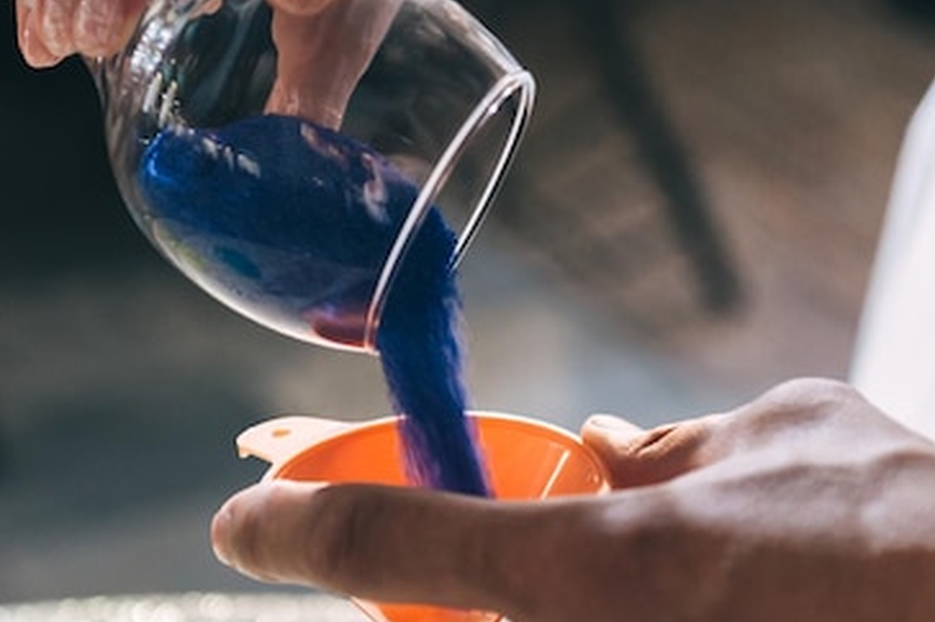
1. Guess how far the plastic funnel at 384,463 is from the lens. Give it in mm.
Roughly 719mm.
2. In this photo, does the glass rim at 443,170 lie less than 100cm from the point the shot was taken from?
yes
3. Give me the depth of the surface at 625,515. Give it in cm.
About 66cm from the camera.
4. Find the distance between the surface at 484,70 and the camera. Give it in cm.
I'd say 71cm.
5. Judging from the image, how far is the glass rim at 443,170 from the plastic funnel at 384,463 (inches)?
I'd say 3in.
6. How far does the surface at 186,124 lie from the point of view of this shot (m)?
0.71m or so.
